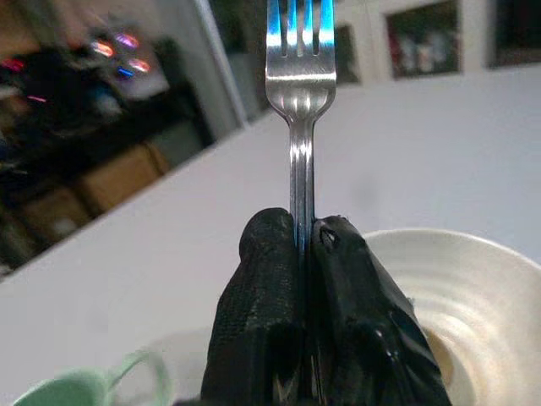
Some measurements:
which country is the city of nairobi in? it's in kenya
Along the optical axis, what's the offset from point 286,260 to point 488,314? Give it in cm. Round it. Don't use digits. Fourteen centimetres
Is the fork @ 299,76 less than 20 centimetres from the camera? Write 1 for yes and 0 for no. 1
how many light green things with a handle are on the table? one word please one
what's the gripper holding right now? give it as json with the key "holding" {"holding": "fork"}
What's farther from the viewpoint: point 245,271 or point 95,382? Point 95,382
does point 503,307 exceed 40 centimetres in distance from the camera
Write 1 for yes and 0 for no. 0
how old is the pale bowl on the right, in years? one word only unknown
